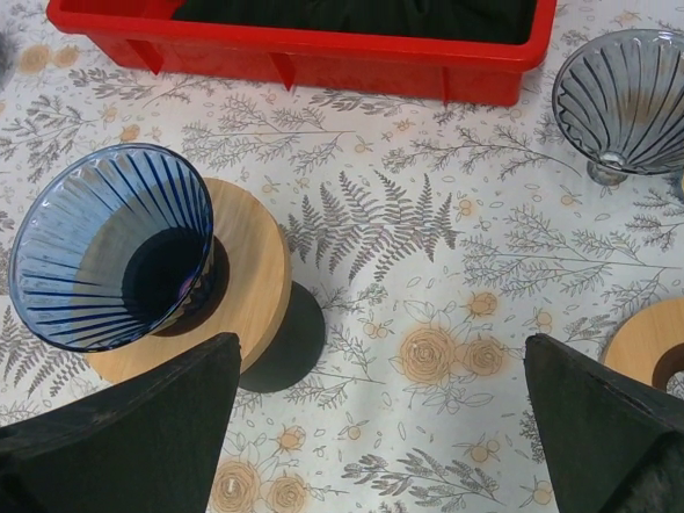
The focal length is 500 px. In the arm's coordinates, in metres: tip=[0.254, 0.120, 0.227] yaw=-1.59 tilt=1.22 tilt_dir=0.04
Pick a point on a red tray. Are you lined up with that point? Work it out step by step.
Red tray: at (449, 70)
Spot straight below the gripper: (439, 412)
Error right in the picture ~ 0.022 m
Error up in the picture ~ 0.251 m
Picture right, in the arm's axes = (cos(yaw), sin(yaw)) = (cos(-1.59), sin(-1.59)) = (-0.019, -1.000)
Picture up, in the arm's axes = (-sin(yaw), cos(yaw)) = (1.000, -0.019)
Move = error right * picture right + error up * picture up = 0.022 * (-0.019, -1.000) + 0.251 * (1.000, -0.019) = (0.251, -0.027) m
New position = tip + move = (0.254, 0.120) + (0.251, -0.027) = (0.505, 0.093) m
Distance to move = sqrt(0.251**2 + (-0.027)**2) = 0.252 m
Lined up (within 0.02 m)? 0.252 >= 0.02, so no
